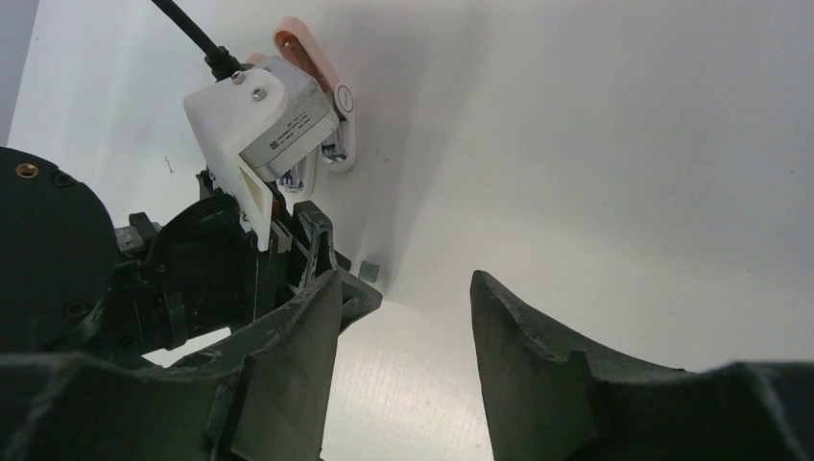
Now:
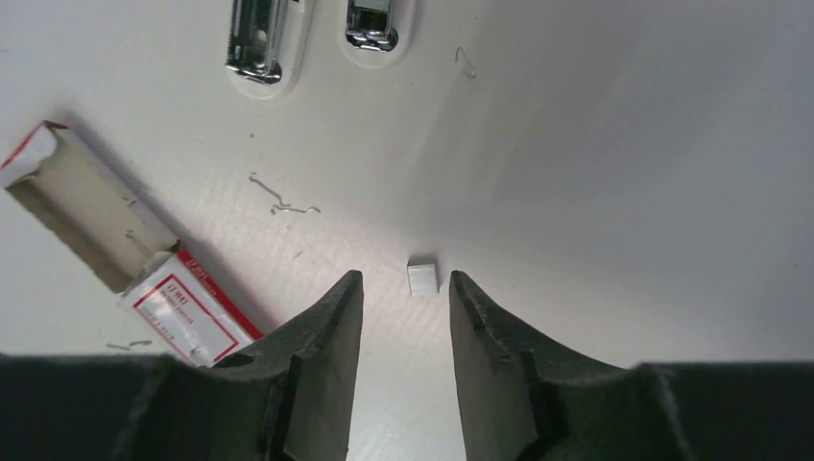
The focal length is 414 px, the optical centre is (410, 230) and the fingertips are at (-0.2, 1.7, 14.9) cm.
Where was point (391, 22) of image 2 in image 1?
[340, 146]
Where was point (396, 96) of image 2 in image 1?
[353, 181]
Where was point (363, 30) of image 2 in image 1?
[327, 153]
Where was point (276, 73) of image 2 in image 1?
[300, 186]
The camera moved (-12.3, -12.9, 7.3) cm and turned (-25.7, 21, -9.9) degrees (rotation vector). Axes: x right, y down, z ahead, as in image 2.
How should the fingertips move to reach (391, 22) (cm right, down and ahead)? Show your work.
Same point in image 1: (340, 146)
Lens distortion: small
Corrected for the turn = (340, 146) rotated by (25.7, -21, 9.9) degrees = (163, -156)
Shift in x = 163 − 391 = -228 px
Pixels from centre = 163 − 410 = -247 px
Depth = (focal length × move right − pixels from centre × move ahead) ÷ shift = (414 × (-12.3) − (-247) × 7.3) ÷ (-228) = (-5092.2 − (-1803.1)) ÷ (-228) = -3289.1 ÷ (-228) = 14.4 cm
Right of the camera = (x − centre x) × depth ÷ focal length = (391 − 410) × 14.4 ÷ 414 = -0.7 cm
Down from the camera = (y − centre y) × depth ÷ focal length = (22 − 230) × 14.4 ÷ 414 = -7.2 cm
From the fingertips = (right, down, depth) − fingertips = (-0.7, -7.2, 14.4) − (-0.2, 1.7, 14.9) = (-0.5, -8.9, -0.5) cm
Between the fingers? no
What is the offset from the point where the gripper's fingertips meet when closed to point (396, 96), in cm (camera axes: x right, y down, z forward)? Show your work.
Same point in image 1: (353, 181)
Lens distortion: small
Corrected for the turn = (353, 181) rotated by (25.7, -21, 9.9) degrees = (183, -89)
Shift in x = 183 − 396 = -213 px
Pixels from centre = 183 − 410 = -227 px
Depth = (focal length × move right − pixels from centre × move ahead) ÷ shift = (414 × (-12.3) − (-227) × 7.3) ÷ (-213) = (-5092.2 − (-1657.1)) ÷ (-213) = -3435.1 ÷ (-213) = 16.1 cm
Right of the camera = (x − centre x) × depth ÷ focal length = (396 − 410) × 16.1 ÷ 414 = -0.5 cm
Down from the camera = (y − centre y) × depth ÷ focal length = (96 − 230) × 16.1 ÷ 414 = -5.2 cm
From the fingertips = (right, down, depth) − fingertips = (-0.5, -5.2, 16.1) − (-0.2, 1.7, 14.9) = (-0.3, -6.9, 1.2) cm
Between the fingers? no
